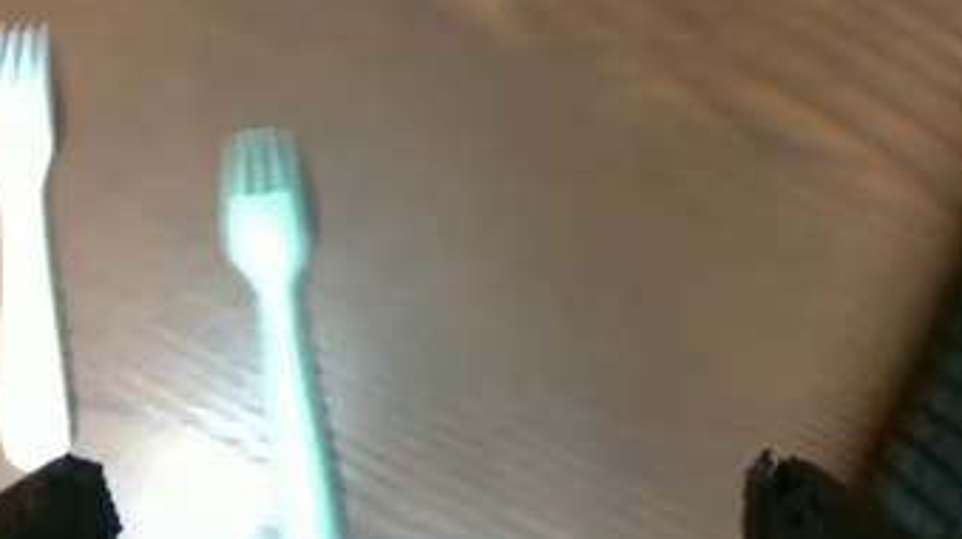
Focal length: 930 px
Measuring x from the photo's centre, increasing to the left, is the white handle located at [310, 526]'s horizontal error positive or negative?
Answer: positive
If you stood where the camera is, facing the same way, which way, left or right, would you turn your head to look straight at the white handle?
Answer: left
